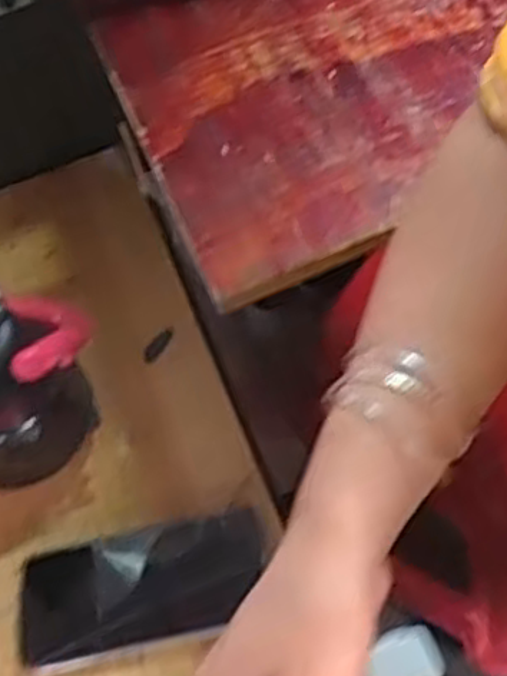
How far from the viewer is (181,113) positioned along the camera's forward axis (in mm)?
560

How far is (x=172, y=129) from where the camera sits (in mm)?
553

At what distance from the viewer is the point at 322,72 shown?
56.2 cm

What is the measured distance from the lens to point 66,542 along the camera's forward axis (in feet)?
2.181

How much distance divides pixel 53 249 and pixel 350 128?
0.380 m

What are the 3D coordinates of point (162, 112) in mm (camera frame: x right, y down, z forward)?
(-57, -141, 561)

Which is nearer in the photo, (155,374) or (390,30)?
(390,30)

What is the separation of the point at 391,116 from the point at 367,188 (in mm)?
57

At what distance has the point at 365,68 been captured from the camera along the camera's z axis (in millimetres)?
556

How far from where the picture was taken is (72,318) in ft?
2.227

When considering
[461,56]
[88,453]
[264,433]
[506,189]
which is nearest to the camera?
[506,189]

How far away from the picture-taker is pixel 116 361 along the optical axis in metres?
0.739

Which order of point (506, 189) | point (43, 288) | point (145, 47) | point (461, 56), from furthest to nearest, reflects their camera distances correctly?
point (43, 288) → point (145, 47) → point (461, 56) → point (506, 189)

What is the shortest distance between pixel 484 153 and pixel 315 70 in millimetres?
233

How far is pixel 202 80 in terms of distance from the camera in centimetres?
57.3

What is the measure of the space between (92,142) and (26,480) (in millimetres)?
341

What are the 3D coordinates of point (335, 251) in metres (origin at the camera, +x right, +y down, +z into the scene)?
(0.044, -0.046, 0.482)

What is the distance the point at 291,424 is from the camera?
109.9cm

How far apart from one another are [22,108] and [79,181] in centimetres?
12.5

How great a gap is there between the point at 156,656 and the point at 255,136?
1.088 feet

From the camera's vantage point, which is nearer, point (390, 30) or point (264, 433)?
point (390, 30)

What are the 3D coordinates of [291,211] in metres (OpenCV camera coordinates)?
(0.021, -0.070, 0.499)
